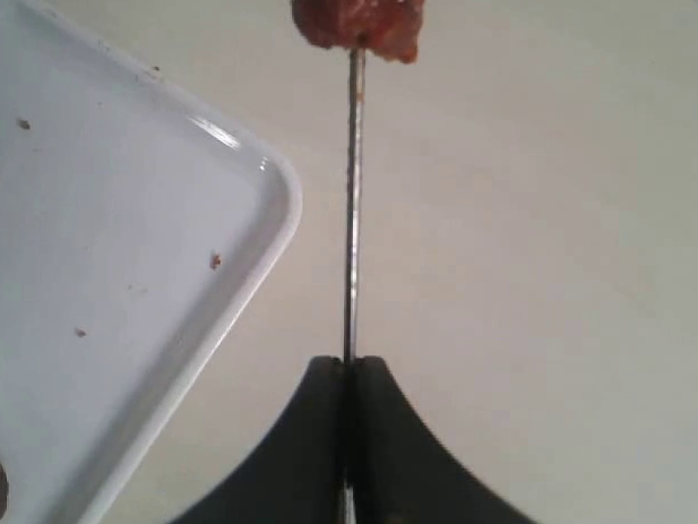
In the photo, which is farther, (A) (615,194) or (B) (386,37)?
(A) (615,194)

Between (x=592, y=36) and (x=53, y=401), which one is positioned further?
(x=592, y=36)

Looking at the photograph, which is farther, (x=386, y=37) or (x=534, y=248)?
(x=534, y=248)

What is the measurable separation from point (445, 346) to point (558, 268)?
0.196ft

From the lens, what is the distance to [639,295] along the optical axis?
23.9cm

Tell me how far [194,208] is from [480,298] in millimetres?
129

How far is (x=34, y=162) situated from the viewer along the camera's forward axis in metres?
0.24

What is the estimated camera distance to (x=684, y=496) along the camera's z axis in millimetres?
224

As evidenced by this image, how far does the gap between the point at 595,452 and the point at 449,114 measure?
0.505ft

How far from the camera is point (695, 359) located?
0.23m

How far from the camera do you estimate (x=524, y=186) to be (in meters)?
0.25

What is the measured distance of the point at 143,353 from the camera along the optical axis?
23.0 cm

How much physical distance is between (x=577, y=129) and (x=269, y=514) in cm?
23.6

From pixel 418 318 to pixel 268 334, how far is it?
63 mm

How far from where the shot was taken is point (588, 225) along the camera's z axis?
24.4cm

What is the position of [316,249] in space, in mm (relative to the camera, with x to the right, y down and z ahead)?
(-14, -5, 240)

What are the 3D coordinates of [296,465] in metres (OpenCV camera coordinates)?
(-0.007, 0.028, 0.077)

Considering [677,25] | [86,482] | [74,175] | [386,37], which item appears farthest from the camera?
[677,25]

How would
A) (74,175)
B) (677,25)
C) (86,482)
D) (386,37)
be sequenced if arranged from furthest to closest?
(677,25), (74,175), (86,482), (386,37)

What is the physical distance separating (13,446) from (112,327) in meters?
0.06

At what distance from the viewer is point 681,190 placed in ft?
0.81

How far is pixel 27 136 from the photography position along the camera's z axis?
9.69 inches

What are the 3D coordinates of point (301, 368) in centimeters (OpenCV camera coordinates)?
(-1.9, 4.4, 23.0)
